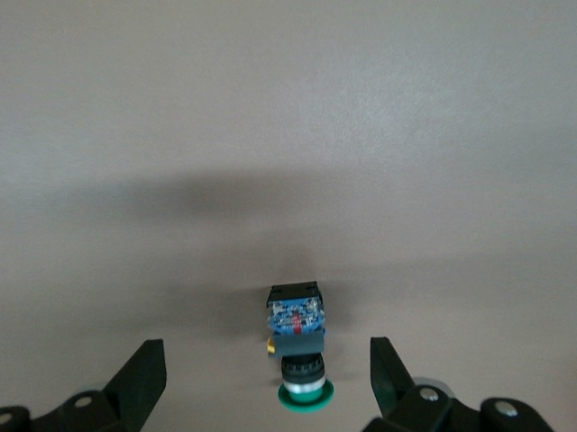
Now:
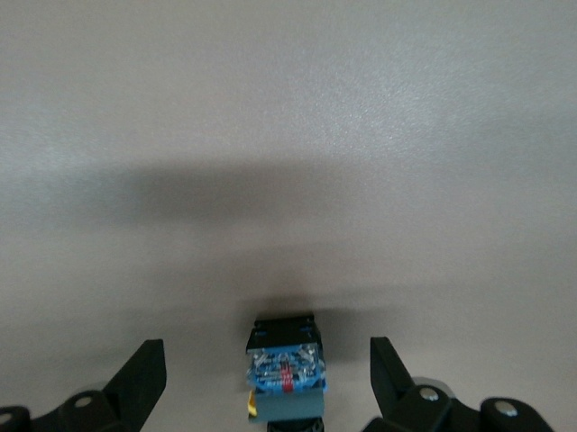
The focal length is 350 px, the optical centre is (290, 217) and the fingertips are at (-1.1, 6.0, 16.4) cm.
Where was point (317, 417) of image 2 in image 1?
[318, 353]
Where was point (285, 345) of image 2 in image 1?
[296, 298]
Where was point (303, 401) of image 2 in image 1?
[308, 341]
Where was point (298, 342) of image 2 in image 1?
[305, 296]
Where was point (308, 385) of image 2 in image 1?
[313, 328]
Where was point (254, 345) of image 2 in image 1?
[273, 298]
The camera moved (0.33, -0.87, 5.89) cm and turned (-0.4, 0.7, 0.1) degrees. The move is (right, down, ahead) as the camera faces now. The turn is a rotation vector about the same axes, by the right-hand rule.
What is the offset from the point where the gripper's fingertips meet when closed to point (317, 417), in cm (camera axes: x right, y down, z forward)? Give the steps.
In image 1: (318, 353)
Lens distortion: small
Corrected for the turn = (318, 353) rotated by (0.4, -0.7, -0.1) degrees = (314, 350)
Shift in y = 350 - 417 = -67 px
Pixels from centre = 350 - 217 = 133 px
Depth = (focal length * move down - pixels from centre * move ahead) / shift = (350 * (-0.87) - 133 * 5.89) / (-67) = (-304.5 - 783.37) / (-67) = -1087.87 / (-67) = 16.2 cm
Right of the camera = (x - centre x) * depth / focal length = (317 - 290) * 16.2 / 350 = 1.2 cm
Down from the camera = (y - centre y) * depth / focal length = (417 - 217) * 16.2 / 350 = 9.3 cm
Offset = (right, down, depth) - fingertips = (1.2, 9.3, 16.2) - (-1.1, 6.0, 16.4) = (2.3, 3.3, -0.2) cm
Between the fingers? no
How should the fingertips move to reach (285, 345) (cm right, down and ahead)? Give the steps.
In image 1: (296, 298)
Lens distortion: small
Corrected for the turn = (296, 298) rotated by (0.4, -0.7, -0.1) degrees = (292, 295)
Shift in y = 295 - 345 = -50 px
Pixels from centre = 295 - 217 = 78 px
Depth = (focal length * move down - pixels from centre * move ahead) / shift = (350 * (-0.87) - 78 * 5.89) / (-50) = (-304.5 - 459.42) / (-50) = -763.92 / (-50) = 15.3 cm
Right of the camera = (x - centre x) * depth / focal length = (285 - 290) * 15.3 / 350 = -0.2 cm
Down from the camera = (y - centre y) * depth / focal length = (345 - 217) * 15.3 / 350 = 5.6 cm
Offset = (right, down, depth) - fingertips = (-0.2, 5.6, 15.3) - (-1.1, 6.0, 16.4) = (0.9, -0.4, -1.1) cm
Between the fingers? yes
